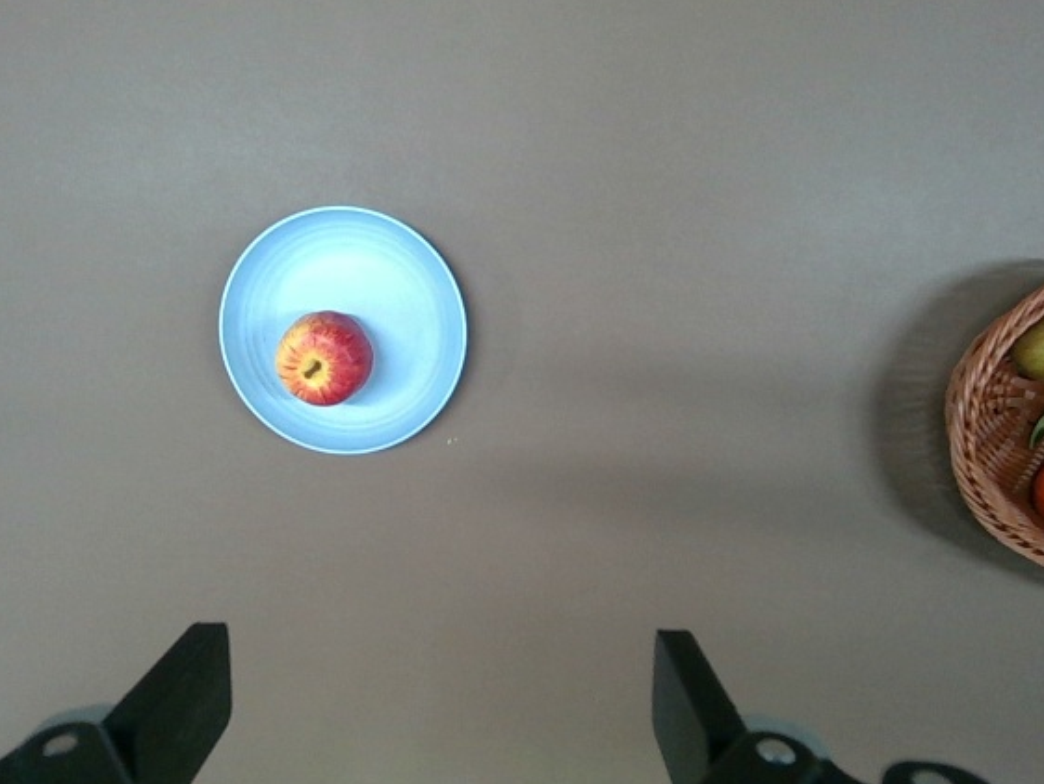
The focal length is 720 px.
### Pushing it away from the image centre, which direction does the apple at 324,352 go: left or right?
Left

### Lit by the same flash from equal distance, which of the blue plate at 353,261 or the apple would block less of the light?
The apple

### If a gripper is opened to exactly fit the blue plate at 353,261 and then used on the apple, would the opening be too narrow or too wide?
Too wide

